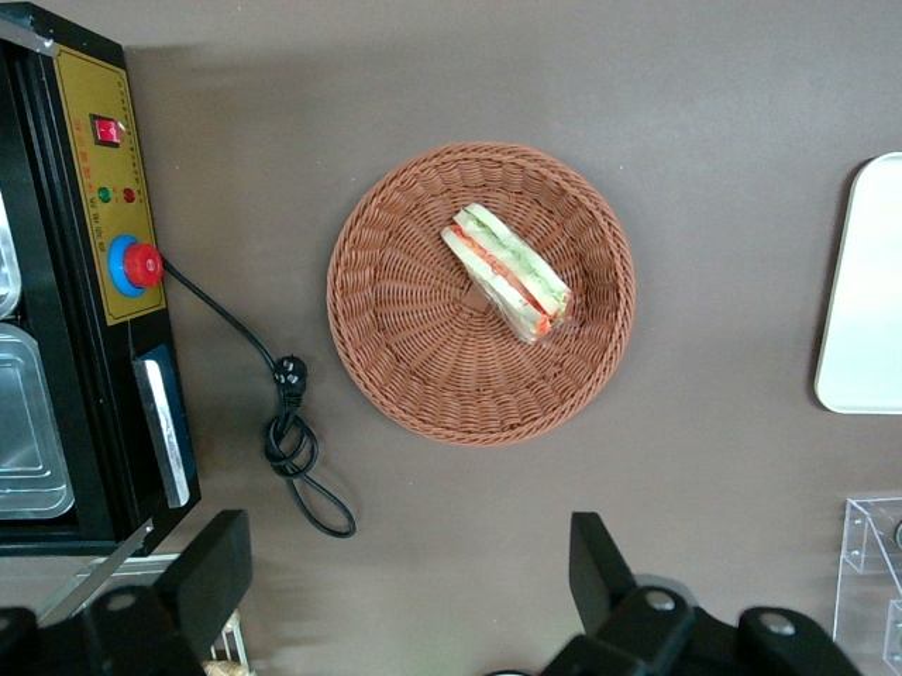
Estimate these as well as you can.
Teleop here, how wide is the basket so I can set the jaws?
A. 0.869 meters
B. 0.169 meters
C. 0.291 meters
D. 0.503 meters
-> C. 0.291 meters
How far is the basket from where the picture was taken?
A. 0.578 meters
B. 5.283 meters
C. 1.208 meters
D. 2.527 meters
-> A. 0.578 meters
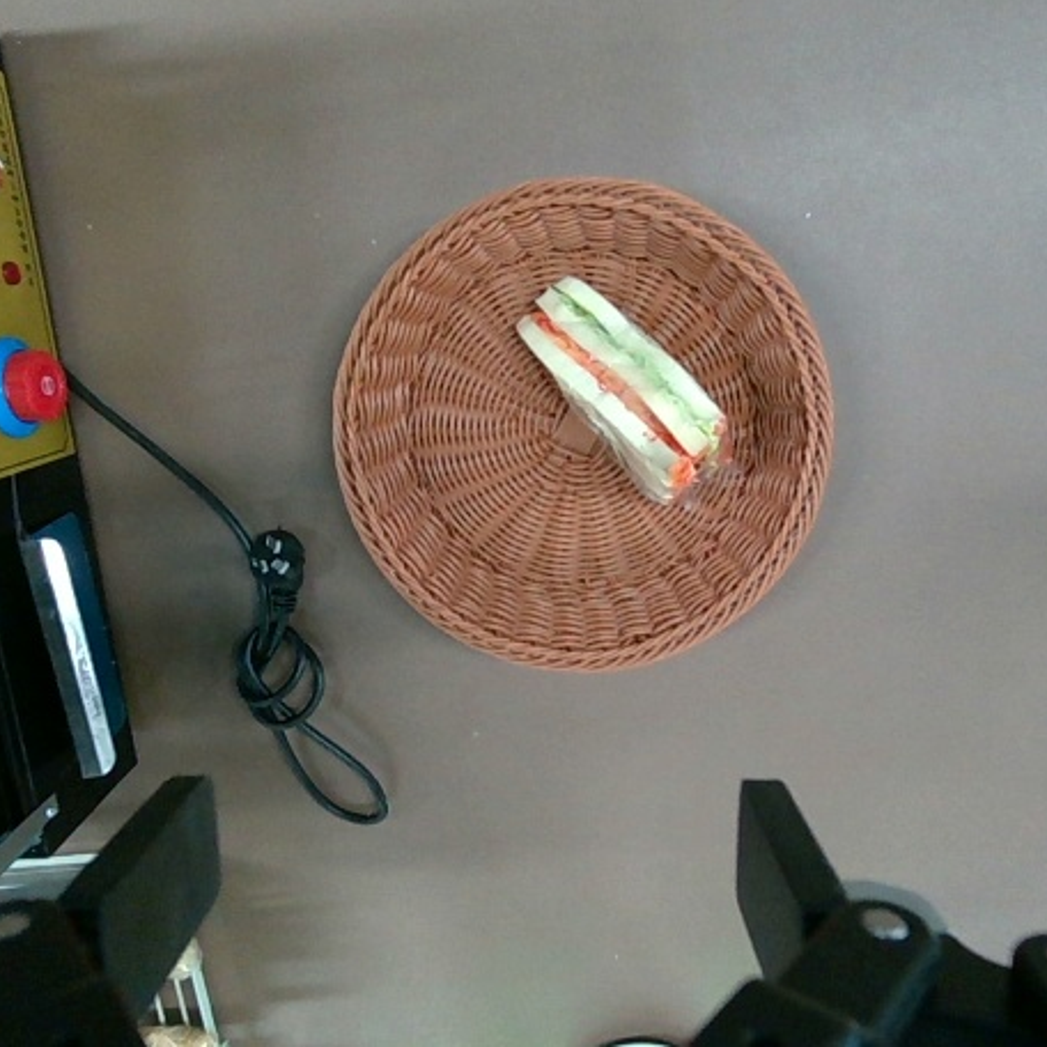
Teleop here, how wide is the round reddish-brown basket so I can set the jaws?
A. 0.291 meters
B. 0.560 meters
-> A. 0.291 meters
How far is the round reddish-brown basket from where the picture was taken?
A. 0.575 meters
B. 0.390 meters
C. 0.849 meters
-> A. 0.575 meters
